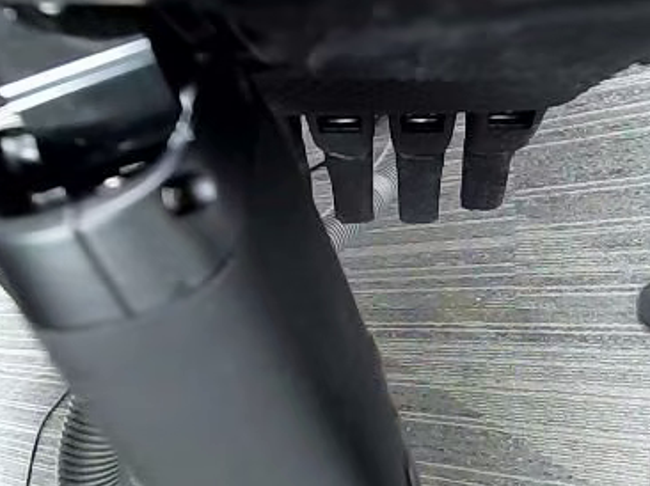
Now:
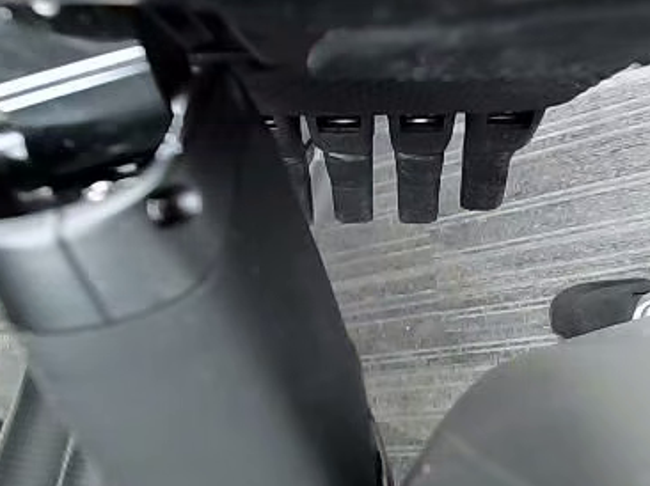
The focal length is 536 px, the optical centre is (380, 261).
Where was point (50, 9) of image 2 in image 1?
on the gripper
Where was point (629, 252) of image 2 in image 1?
out of view
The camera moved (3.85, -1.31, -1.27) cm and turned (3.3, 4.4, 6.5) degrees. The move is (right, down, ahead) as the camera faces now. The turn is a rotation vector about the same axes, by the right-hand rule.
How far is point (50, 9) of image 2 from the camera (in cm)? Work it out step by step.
Match in image 1: it moves with the camera, so can't triangulate
Depth by eye ≈ 4.8 cm
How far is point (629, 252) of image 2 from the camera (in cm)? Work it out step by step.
Match in image 1: out of view, so can't triangulate
Depth by eye ≈ 56.0 cm
